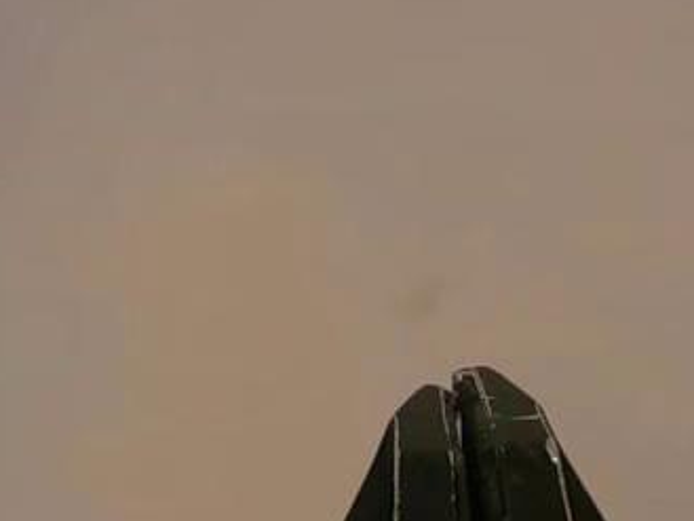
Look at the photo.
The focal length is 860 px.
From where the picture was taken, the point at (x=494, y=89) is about 18 inches away.
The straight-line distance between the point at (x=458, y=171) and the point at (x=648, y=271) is 4 inches.
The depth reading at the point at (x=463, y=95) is 18 inches.
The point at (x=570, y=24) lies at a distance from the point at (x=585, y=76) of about 2 inches.
